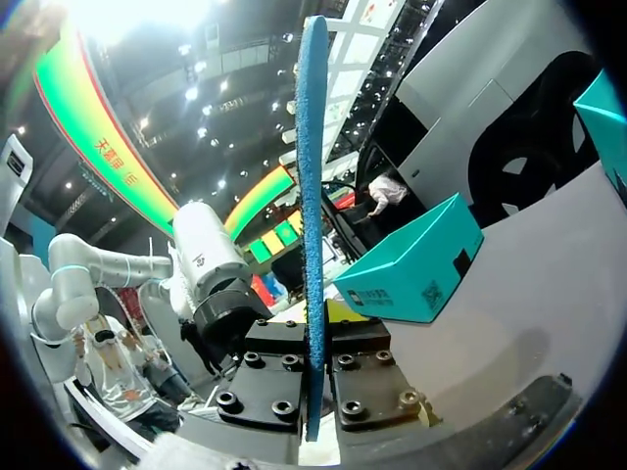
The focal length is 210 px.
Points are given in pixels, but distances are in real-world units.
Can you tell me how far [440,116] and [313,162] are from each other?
6.241 feet

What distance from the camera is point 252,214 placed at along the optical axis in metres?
7.48

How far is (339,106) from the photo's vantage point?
257.91 inches

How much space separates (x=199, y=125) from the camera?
15.191ft

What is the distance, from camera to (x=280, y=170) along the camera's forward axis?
7578 mm

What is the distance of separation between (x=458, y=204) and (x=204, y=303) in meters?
0.53

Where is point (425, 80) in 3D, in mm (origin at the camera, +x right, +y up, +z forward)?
(910, 1226, 1269)

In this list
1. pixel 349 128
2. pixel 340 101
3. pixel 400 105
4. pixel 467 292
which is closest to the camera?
pixel 467 292

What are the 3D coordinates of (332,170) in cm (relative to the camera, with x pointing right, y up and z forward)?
(60.4, 228.8, 850.3)

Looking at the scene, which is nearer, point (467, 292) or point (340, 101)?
point (467, 292)

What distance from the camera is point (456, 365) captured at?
173mm

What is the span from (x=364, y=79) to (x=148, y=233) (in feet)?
30.43

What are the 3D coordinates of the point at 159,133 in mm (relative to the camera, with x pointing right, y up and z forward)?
(-4229, 2445, 3927)

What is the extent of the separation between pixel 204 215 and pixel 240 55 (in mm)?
5763

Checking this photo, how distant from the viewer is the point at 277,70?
4.62 metres

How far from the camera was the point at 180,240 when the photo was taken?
28.5cm

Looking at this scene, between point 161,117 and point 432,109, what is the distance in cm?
578.1

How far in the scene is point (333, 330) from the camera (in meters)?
0.08

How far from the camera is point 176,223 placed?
0.31m

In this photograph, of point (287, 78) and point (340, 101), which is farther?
point (340, 101)

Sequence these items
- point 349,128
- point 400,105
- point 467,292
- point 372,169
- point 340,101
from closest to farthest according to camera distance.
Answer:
point 467,292
point 400,105
point 372,169
point 340,101
point 349,128

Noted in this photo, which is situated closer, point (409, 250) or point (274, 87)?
point (409, 250)

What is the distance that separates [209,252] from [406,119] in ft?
6.88
